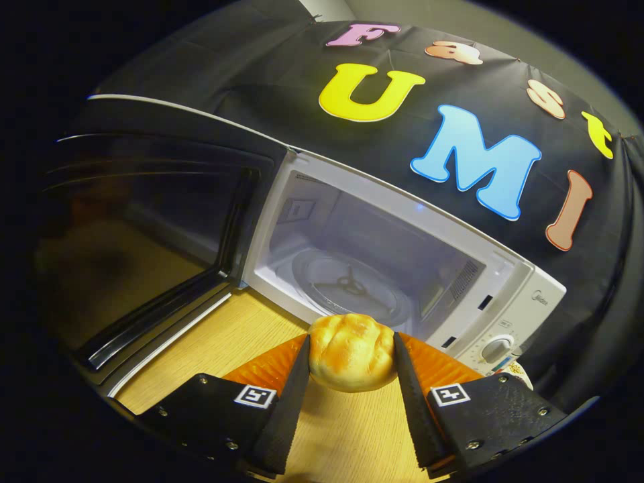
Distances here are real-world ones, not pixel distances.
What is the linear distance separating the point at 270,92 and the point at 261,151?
692mm

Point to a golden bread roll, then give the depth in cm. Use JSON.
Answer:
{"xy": [351, 351], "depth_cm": 11.2}

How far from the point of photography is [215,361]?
0.19 metres

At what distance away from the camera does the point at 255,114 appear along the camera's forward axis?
2.159 ft

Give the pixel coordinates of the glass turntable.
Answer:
(348, 282)

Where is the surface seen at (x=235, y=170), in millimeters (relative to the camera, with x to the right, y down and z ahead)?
(-94, -86, 208)

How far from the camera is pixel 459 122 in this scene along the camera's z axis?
1.436ft

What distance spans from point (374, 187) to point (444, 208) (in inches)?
15.28

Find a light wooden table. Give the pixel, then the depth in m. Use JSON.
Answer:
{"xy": [221, 336], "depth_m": 0.237}

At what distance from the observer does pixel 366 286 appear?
403mm

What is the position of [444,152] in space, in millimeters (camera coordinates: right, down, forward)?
(314, -279, 474)

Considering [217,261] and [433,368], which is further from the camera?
[217,261]

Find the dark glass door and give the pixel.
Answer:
[146,221]

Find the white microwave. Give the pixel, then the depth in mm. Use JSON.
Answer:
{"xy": [523, 304], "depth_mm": 144}

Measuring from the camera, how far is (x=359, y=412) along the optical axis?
176mm

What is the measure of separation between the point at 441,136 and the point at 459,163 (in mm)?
102

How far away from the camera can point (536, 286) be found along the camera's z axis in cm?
13.5

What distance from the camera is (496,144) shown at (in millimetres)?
400

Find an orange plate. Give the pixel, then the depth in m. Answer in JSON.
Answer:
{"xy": [267, 367], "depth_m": 0.091}

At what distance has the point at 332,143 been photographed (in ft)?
1.95

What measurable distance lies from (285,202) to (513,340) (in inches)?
14.03

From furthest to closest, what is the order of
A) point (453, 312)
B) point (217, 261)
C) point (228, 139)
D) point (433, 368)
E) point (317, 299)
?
point (317, 299) → point (217, 261) → point (453, 312) → point (228, 139) → point (433, 368)

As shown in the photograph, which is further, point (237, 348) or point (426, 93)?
point (426, 93)
